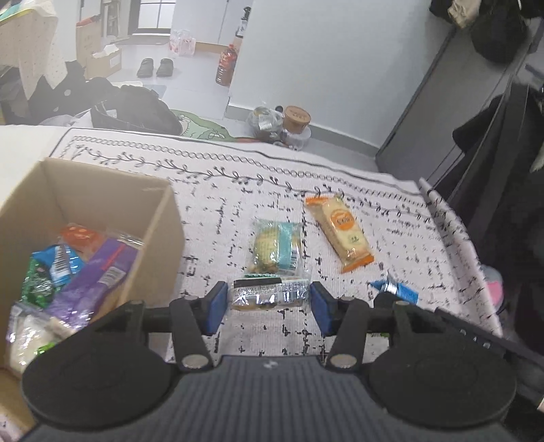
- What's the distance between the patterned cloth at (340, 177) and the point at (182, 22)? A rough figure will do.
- 226 centimeters
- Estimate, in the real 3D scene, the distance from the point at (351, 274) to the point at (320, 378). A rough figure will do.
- 23 centimeters
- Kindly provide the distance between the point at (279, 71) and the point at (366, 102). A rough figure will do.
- 47 centimeters
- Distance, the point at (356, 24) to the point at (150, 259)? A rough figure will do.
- 121 centimeters
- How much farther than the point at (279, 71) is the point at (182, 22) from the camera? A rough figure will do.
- 54 centimeters
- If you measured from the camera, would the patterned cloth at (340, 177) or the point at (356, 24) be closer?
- the patterned cloth at (340, 177)
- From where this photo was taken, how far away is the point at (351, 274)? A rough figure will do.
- 27 centimeters
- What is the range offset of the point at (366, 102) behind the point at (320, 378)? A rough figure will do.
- 106 centimeters
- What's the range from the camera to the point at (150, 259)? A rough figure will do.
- 14 centimeters
